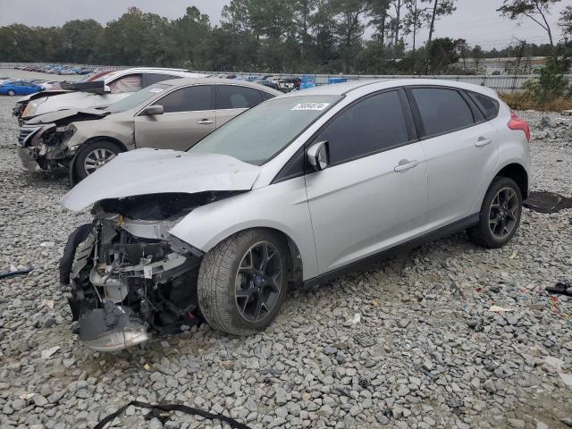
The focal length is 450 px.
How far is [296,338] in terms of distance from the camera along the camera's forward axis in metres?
3.27

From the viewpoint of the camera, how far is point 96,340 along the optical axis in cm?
276

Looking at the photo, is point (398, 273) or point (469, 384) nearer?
point (469, 384)

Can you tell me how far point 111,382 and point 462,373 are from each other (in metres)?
2.23

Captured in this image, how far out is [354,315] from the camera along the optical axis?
11.7 ft

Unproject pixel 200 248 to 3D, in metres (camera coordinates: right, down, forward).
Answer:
(-0.54, 0.21, 2.83)

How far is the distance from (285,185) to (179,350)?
1.38 metres

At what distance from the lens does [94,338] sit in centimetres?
276

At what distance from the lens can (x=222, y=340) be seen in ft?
10.6

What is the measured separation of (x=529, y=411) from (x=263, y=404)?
4.99 feet

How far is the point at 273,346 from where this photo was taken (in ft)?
10.4

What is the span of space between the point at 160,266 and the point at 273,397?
1.07 m

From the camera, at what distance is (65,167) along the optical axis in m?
7.47

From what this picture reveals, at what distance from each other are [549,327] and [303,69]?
65878 millimetres

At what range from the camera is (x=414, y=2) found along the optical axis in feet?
183

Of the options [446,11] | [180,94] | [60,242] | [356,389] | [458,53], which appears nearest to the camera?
[356,389]

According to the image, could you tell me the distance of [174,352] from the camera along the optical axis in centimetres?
312

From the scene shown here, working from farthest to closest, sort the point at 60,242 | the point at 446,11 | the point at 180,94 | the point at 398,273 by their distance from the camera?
the point at 446,11, the point at 180,94, the point at 60,242, the point at 398,273

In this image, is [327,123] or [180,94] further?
[180,94]

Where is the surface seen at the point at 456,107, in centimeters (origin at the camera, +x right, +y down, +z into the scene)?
(165, -103, 436)

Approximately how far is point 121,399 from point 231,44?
8259 centimetres

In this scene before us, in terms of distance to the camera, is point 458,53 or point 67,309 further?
point 458,53

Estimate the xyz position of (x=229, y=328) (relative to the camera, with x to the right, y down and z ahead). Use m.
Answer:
(-0.39, 0.78, 3.08)
